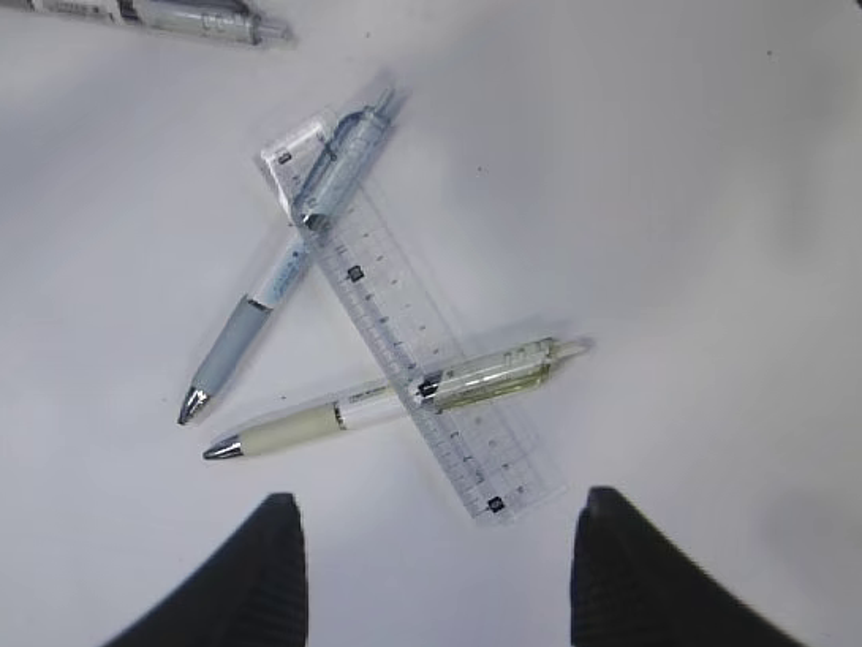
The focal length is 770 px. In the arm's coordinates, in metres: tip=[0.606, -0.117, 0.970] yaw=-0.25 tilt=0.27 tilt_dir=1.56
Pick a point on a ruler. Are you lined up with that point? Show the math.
Ruler: at (489, 462)
Where the gripper would land: (455, 341)
Gap right in the image ≈ 0.014 m
Gap up in the image ≈ -0.046 m
Image right, in the arm's axes = (cos(yaw), sin(yaw)) = (cos(-0.25), sin(-0.25)) = (0.969, -0.247)
Image up, in the arm's axes = (-sin(yaw), cos(yaw)) = (0.247, 0.969)
Move = gap right × image right + gap up × image up = 0.014 × (0.969, -0.247) + (-0.046) × (0.247, 0.969) = (0.002, -0.048) m
Target = tip + move = (0.606, -0.117) + (0.002, -0.048) = (0.608, -0.165) m
Length of the move = √(0.002² + (-0.048)²) = 0.048 m
Lined up (within 0.02 m)? 0.048 ≥ 0.02, so no
